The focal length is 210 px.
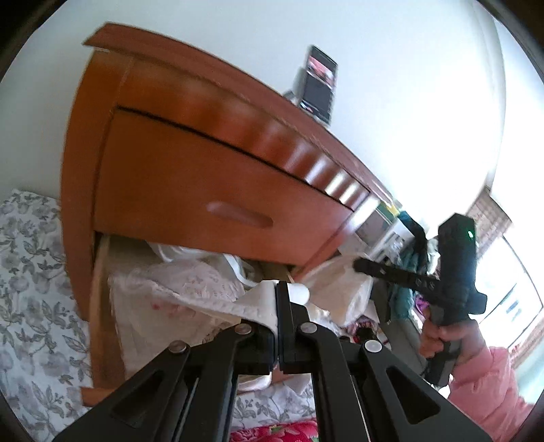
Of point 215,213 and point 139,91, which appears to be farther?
point 215,213

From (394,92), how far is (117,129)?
887 mm

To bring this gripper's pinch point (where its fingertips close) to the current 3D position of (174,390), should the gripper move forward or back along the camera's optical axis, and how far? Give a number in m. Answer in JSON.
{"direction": "back", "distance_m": 0.086}

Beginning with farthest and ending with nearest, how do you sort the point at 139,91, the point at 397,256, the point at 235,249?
1. the point at 397,256
2. the point at 235,249
3. the point at 139,91

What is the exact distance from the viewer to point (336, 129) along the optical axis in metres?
0.619

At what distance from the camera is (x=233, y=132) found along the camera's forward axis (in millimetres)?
160

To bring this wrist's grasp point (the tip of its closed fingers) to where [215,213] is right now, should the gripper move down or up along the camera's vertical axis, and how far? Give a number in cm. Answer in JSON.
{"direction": "up", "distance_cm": 5.6}

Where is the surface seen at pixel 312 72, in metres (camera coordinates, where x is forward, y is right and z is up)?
(0.252, 0.065, 0.254)

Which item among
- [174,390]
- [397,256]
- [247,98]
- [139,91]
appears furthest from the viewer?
[397,256]

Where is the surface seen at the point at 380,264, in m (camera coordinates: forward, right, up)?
(0.198, 0.115, -0.032)

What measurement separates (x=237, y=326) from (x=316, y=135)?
18.6 centimetres

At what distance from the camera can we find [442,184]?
48.04 inches

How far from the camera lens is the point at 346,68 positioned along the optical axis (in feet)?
1.519

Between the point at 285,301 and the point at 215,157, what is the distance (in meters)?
0.136

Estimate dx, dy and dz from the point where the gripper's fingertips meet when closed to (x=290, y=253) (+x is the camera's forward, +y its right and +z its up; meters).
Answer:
(0.196, 0.029, 0.003)

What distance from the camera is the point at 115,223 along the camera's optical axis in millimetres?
168

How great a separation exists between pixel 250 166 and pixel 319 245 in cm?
20.1

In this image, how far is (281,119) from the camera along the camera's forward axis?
0.544 feet

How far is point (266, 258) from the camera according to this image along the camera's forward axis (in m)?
0.309

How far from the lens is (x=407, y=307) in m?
0.762

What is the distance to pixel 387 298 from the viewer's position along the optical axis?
886 millimetres

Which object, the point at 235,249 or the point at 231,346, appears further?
the point at 235,249

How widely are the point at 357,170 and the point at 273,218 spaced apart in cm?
12.7

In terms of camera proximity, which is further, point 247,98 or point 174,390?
point 247,98

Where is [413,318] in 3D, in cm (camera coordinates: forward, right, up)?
(83.8, 74.0, -44.1)

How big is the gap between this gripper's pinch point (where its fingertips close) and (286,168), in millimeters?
130

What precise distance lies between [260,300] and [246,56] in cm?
54.6
